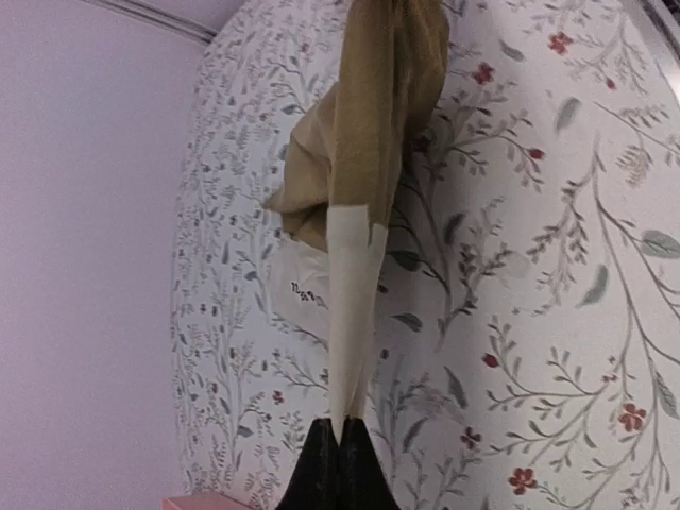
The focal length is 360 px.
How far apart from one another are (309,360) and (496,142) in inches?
9.50

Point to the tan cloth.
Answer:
(373, 128)

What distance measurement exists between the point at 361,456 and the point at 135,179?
0.669m

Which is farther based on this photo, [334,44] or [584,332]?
[334,44]

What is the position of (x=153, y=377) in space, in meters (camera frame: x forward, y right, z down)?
(0.545, -0.317, 0.221)

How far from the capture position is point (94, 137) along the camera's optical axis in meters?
0.543

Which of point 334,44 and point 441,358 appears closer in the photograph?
point 441,358

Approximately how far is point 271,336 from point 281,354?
25mm

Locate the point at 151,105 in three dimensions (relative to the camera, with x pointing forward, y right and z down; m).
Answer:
(0.636, -0.380, -0.295)

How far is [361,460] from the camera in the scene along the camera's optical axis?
7.0 cm

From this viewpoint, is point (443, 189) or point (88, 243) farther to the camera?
point (88, 243)

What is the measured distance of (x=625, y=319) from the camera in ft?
0.491

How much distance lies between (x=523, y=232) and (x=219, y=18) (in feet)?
2.719

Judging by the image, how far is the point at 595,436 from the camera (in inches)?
5.82

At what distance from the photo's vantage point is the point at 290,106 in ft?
1.332

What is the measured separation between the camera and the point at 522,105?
208 millimetres

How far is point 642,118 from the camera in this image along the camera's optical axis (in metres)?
0.149

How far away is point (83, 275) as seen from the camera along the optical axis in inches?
19.58
